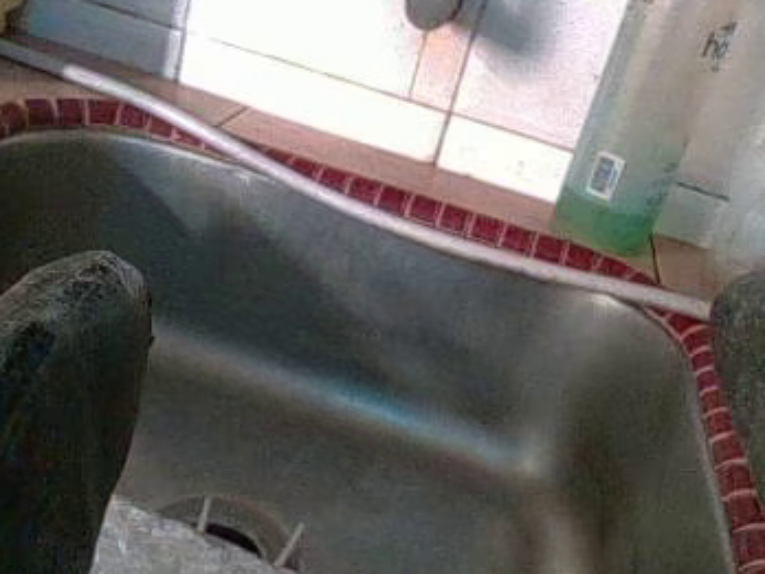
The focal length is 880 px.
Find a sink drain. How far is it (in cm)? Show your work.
Position in the image: (240, 522)
Edges: (177, 501), (298, 548)
Span in the image = sqrt((298 - 177)^2 + (548 - 501)^2) = 130 px
Physical span: about 7.1 cm
Depth = focal length * physical span / span in the image = 880 * 7.1 / 130 = 48.1 cm
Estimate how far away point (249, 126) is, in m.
0.582
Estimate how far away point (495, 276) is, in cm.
51.3
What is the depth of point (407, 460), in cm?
54.6
